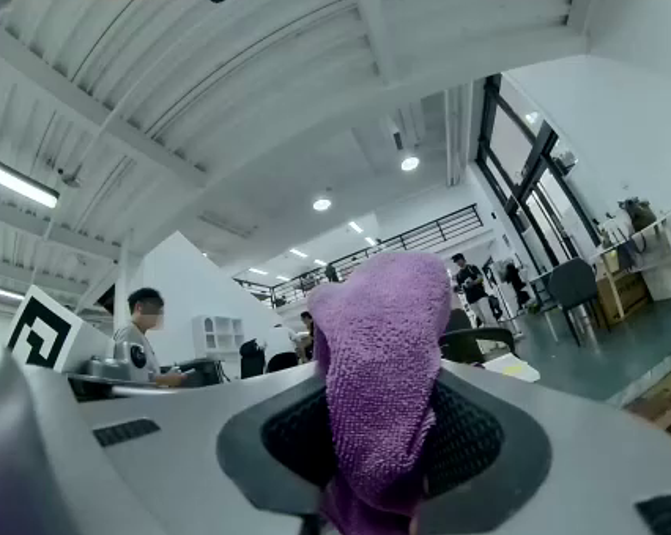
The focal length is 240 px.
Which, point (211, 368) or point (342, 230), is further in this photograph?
point (342, 230)

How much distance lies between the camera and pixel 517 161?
358.9cm

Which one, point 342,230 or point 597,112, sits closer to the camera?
point 597,112

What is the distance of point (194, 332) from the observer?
413.9 centimetres

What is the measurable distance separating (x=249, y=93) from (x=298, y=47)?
1.642 feet

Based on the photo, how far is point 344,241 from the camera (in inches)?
302.70

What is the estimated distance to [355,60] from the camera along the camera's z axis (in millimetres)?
1397

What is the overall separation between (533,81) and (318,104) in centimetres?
281.9

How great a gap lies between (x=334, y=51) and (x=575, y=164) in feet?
11.416

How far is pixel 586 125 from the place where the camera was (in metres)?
1.347

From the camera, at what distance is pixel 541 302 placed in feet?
12.818

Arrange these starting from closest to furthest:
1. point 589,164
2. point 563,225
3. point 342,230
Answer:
point 589,164 → point 563,225 → point 342,230

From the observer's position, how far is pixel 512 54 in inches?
43.26

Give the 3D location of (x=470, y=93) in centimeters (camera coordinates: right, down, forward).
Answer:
(247.6, -342.0, 339.4)

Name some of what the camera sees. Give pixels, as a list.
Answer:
- cloth [380,402]

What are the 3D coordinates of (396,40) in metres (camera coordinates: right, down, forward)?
(0.347, -1.643, 1.236)

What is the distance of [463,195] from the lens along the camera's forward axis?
20.441ft

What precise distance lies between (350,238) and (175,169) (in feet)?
19.675
